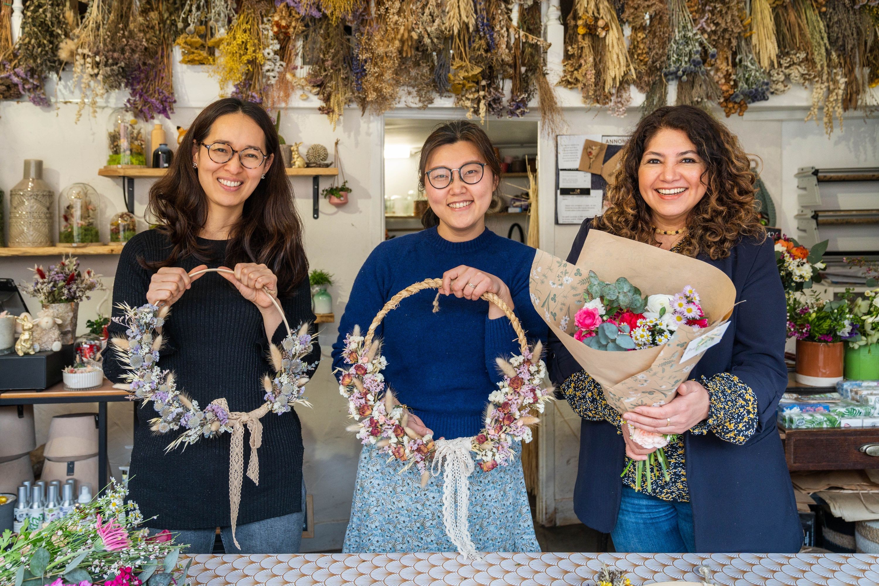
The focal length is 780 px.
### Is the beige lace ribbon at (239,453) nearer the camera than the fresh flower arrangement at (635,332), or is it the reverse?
fresh flower arrangement

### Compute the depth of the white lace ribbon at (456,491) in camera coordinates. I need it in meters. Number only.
1.50

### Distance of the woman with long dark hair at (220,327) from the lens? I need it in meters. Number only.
1.62

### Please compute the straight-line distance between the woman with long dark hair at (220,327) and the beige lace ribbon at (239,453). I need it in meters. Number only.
0.26

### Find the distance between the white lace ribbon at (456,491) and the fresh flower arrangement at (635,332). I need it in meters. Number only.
0.46

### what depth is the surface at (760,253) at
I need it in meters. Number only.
1.53

